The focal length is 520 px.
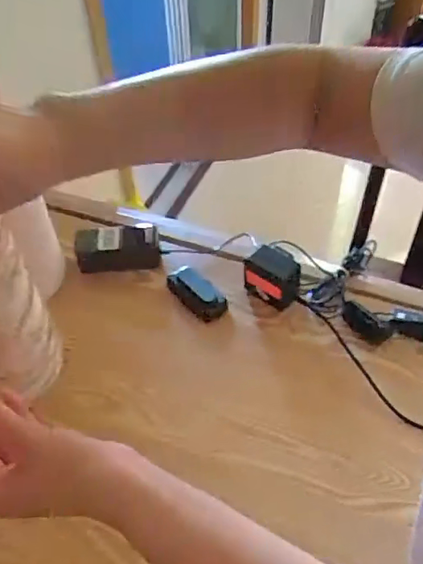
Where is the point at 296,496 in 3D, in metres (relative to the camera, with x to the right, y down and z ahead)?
(0.102, 0.258, 0.605)

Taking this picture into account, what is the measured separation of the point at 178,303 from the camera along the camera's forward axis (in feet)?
2.641

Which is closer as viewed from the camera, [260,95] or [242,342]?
[260,95]

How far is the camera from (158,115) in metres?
0.381

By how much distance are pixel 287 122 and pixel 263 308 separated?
412 millimetres

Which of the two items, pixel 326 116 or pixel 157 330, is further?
pixel 157 330

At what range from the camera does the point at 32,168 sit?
0.329 m

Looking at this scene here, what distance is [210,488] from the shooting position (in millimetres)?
615

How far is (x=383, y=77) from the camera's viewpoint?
0.357 metres

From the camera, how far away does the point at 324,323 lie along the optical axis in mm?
769

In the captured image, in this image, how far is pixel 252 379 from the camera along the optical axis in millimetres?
719

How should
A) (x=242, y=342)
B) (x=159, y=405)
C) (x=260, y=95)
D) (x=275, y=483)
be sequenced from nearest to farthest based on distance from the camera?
(x=260, y=95)
(x=275, y=483)
(x=159, y=405)
(x=242, y=342)

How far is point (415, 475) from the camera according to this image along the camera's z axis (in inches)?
23.91

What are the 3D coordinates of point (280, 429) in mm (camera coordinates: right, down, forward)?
(90, 194, 667)

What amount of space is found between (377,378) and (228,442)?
239mm

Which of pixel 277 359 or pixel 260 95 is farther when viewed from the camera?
pixel 277 359

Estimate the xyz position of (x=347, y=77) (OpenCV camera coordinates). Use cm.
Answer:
(10.2, -15.1, 39.6)

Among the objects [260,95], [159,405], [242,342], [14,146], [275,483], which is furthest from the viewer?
[242,342]

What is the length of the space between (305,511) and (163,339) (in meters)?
0.313

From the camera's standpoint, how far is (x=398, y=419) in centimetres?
66.9

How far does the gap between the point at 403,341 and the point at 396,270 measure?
70.1 cm

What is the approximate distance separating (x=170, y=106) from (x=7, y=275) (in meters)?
0.290

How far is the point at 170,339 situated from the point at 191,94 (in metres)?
0.442
